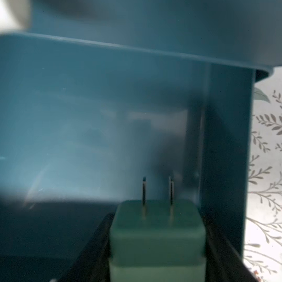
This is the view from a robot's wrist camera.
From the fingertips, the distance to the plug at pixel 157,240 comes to 3.1 centimetres.
